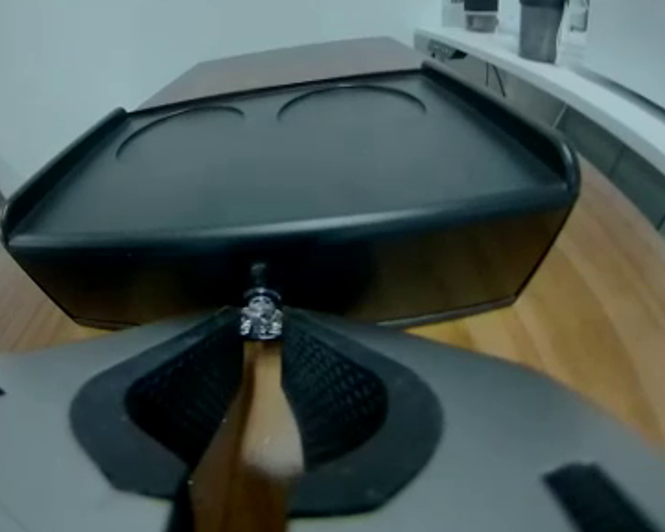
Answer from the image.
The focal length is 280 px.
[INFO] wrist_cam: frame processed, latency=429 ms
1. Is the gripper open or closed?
It is nearly closed, with its fingertips on either side of the knob.
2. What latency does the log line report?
429 ms
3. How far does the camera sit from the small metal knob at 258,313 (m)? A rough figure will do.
The camera is 0.11 metres from the small metal knob at 258,313.
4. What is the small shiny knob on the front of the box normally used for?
It is normally used as a handle to pull something open, such as a drawer.
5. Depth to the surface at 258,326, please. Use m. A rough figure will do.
Roughly 0.11 metres.
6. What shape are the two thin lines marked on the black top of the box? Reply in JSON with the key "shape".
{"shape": "arc"}
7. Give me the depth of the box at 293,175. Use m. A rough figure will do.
Approximately 0.11 metres.
